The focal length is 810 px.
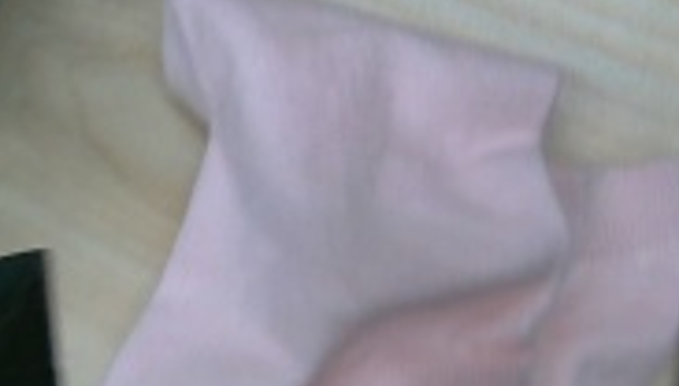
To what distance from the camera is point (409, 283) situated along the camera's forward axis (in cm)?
17.0

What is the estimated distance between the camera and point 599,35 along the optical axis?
182mm

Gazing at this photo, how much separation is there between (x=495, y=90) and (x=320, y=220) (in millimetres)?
47

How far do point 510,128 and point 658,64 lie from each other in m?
0.036

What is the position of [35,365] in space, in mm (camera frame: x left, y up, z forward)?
(33, -19, 84)

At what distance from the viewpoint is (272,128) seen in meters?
0.172

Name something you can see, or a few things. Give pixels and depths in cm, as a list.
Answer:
- crumpled pink sock (384, 358): 17.2 cm

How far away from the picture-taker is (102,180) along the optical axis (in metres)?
0.182

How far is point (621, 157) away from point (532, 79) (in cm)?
2.6

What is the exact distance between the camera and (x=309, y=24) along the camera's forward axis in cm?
18.0

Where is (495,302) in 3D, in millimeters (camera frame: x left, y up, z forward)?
(-33, -23, 173)

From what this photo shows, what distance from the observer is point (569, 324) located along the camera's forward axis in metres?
0.173

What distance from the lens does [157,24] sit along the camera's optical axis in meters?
0.185

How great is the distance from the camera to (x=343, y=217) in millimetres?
171

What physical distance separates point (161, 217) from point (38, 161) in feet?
0.104
